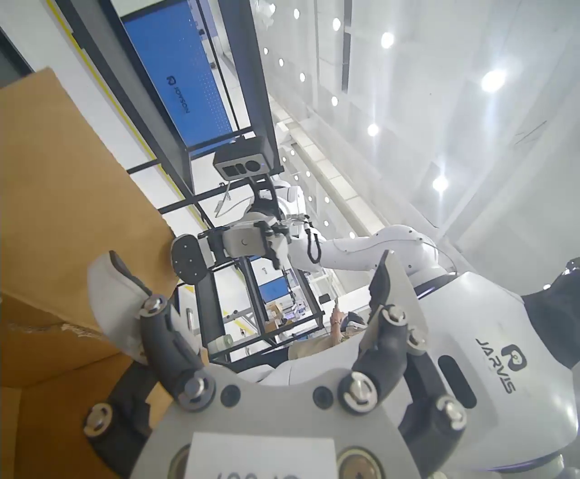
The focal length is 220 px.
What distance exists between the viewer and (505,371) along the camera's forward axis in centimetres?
25.1

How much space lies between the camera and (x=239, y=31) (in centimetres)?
51.9

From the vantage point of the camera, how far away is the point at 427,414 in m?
0.07

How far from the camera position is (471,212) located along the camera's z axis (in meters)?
4.08

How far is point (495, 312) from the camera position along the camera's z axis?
29.9cm

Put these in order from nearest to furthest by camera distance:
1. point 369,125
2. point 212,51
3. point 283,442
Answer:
point 283,442 → point 212,51 → point 369,125

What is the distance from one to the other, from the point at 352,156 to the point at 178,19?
15.822 feet

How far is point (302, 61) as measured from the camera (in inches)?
204.14

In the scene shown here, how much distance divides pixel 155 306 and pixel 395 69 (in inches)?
222.54

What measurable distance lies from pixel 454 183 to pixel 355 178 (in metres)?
2.28

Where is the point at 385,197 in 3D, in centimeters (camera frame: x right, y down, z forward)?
(276.5, -116.3, 545.4)

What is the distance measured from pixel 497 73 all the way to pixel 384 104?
2.06 m

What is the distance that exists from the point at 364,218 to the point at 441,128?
240.1cm

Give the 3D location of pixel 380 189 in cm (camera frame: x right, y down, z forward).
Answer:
(264.8, -137.0, 550.1)

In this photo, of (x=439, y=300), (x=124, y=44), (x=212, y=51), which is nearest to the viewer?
(x=439, y=300)

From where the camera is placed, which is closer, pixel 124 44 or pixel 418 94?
pixel 124 44

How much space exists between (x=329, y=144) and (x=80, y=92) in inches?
213.49

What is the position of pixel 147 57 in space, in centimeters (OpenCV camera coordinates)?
(-123.9, -177.0, 193.5)

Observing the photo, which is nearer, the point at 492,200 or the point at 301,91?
the point at 492,200

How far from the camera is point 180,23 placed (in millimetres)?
1810

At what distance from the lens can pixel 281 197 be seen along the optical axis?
0.36m

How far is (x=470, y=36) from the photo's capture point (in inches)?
108.80

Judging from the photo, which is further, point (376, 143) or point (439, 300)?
point (376, 143)
